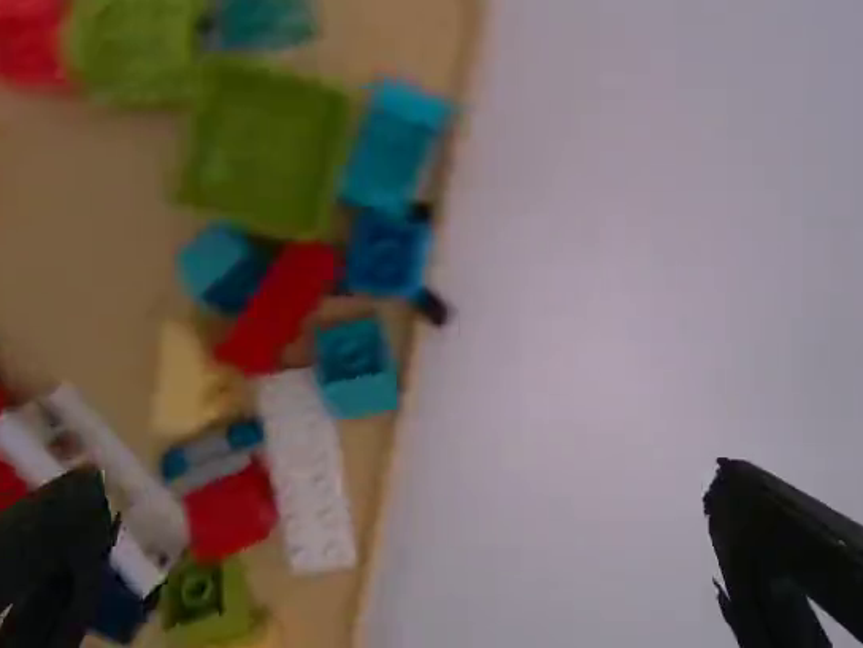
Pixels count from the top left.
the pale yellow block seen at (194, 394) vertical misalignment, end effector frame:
3.6 inches down
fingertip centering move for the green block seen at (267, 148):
2.4 inches left / 0.2 inches up
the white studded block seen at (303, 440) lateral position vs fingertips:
2.0 inches left
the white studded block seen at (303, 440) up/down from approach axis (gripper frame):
4.9 inches down
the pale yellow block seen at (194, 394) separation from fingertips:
7.7 inches
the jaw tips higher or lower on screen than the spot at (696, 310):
lower
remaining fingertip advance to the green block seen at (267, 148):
7.4 inches
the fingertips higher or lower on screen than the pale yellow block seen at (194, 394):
lower
